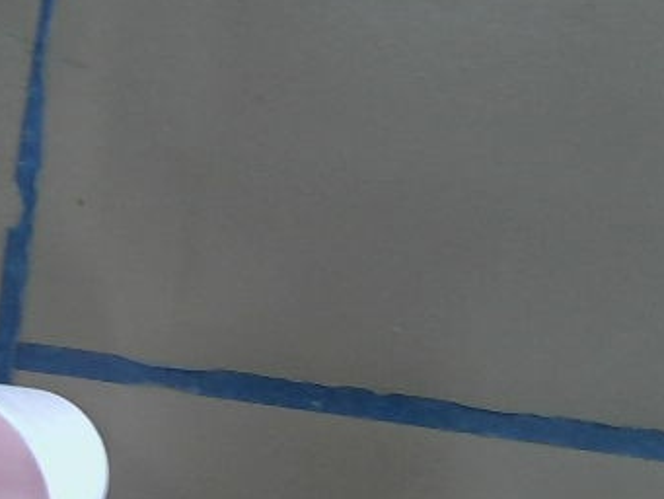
Operator: distance from camera to the spot at pixel (x=113, y=383)?
[A] 31.8 centimetres
[B] 14.6 centimetres
Robot: [A]
Operator: how far away is the spot at pixel (x=361, y=129) from the camera in this shot
[A] 32.0 centimetres
[B] 67.0 centimetres
[C] 46.3 centimetres
[D] 22.1 centimetres
Robot: [A]
Operator: At what distance from the camera does the spot at pixel (x=18, y=307) appear?
[A] 32.1 centimetres
[B] 15.4 centimetres
Robot: [A]
Operator: Say the depth of the spot at pixel (x=219, y=484).
[A] 31.3 centimetres
[B] 51.5 centimetres
Robot: [A]
Operator: Work out how far the spot at pixel (x=439, y=193) is from the camera's viewpoint.
[A] 31.7 centimetres
[B] 54.1 centimetres
Robot: [A]
